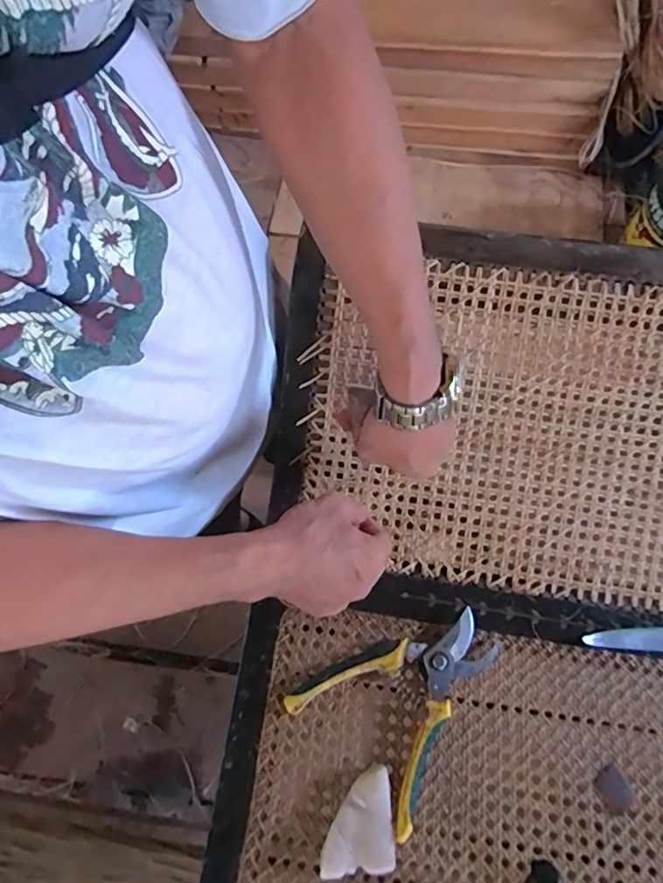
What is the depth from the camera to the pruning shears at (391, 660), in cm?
44.5
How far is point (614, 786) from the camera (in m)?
0.425
